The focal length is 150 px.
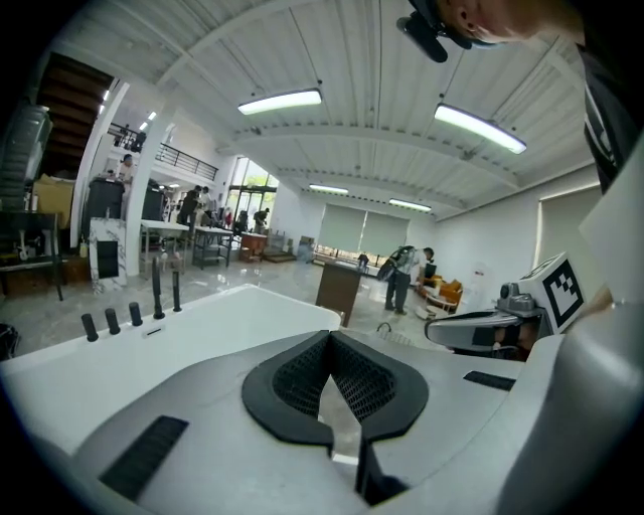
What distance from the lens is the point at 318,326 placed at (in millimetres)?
924

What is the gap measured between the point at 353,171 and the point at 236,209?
401.6 centimetres

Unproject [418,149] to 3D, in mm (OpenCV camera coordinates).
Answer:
(1339, -1619, 1804)

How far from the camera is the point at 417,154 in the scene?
2.20 metres

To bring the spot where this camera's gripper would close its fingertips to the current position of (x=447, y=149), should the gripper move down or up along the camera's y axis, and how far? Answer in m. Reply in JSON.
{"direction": "up", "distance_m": 1.681}

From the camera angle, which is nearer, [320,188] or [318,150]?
[318,150]

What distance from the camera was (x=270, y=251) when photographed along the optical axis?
491.9 centimetres

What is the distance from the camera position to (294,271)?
13.347 ft

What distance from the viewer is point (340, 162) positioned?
3221 mm

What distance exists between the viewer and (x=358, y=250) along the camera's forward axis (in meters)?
4.97

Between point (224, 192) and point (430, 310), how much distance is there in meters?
6.91

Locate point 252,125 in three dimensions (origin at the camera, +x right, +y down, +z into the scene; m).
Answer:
(-1.433, -2.502, 2.166)

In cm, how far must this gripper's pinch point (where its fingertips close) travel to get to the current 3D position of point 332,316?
87.2

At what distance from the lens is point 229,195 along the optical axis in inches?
184.90

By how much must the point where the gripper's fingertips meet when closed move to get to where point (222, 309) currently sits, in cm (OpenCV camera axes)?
(-62.6, 25.1, 66.0)

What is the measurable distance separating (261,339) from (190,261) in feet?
9.60

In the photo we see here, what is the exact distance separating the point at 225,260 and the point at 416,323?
169.44 inches

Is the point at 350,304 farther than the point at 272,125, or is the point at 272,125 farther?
the point at 272,125

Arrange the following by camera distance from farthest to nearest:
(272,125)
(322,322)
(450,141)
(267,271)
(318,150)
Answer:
(267,271) → (318,150) → (272,125) → (450,141) → (322,322)

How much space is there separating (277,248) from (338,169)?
3.28 metres

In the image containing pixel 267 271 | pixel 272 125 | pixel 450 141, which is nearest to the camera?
pixel 450 141

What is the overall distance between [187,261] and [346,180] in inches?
168.86

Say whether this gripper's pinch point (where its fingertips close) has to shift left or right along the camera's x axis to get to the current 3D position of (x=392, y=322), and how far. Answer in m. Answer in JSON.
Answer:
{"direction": "right", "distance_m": 1.011}

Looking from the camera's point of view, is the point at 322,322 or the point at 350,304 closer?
the point at 322,322

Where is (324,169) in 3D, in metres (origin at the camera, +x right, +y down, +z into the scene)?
(-0.098, -2.374, 3.775)

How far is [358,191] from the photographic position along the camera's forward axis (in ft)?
14.91

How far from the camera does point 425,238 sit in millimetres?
4648
